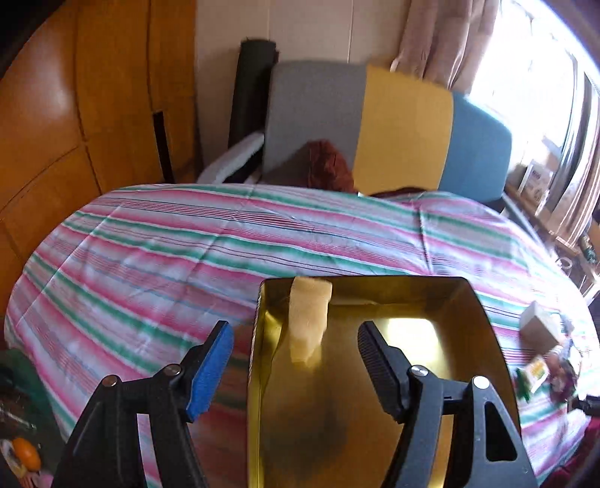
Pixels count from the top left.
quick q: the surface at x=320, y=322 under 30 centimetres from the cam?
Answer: Yes
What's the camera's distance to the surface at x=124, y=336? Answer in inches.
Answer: The surface at x=124, y=336 sits about 8.9 inches away.
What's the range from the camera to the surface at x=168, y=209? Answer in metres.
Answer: Close to 0.422 metres.
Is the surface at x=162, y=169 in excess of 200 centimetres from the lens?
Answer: No
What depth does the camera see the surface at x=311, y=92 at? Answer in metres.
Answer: I'd say 0.722 metres.
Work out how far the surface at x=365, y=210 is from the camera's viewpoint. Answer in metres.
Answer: I'd say 0.430 metres.
